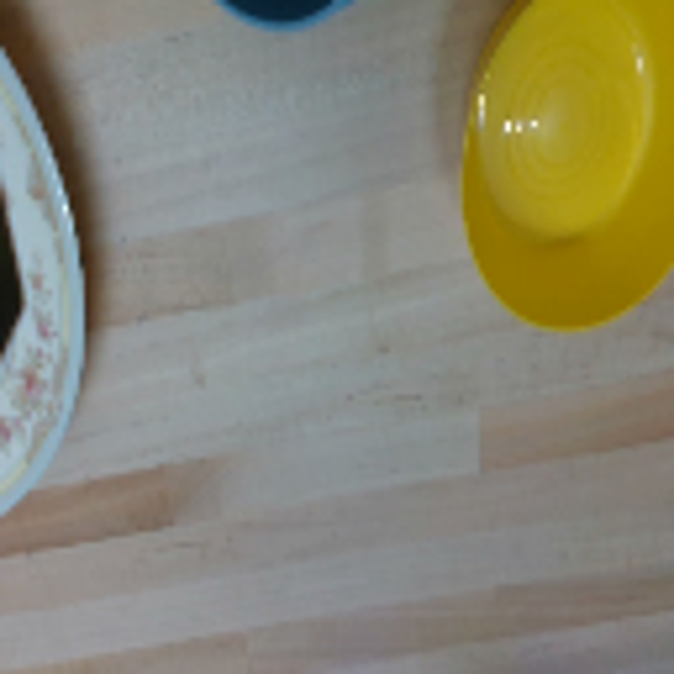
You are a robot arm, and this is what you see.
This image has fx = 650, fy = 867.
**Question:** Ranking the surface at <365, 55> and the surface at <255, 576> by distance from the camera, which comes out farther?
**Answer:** the surface at <255, 576>

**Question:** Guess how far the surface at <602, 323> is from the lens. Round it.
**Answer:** approx. 12 inches

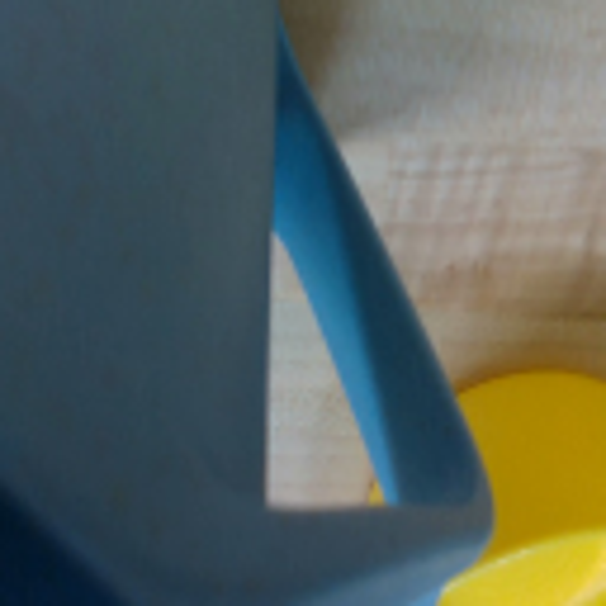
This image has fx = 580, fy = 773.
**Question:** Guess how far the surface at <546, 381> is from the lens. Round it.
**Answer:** approx. 6 inches

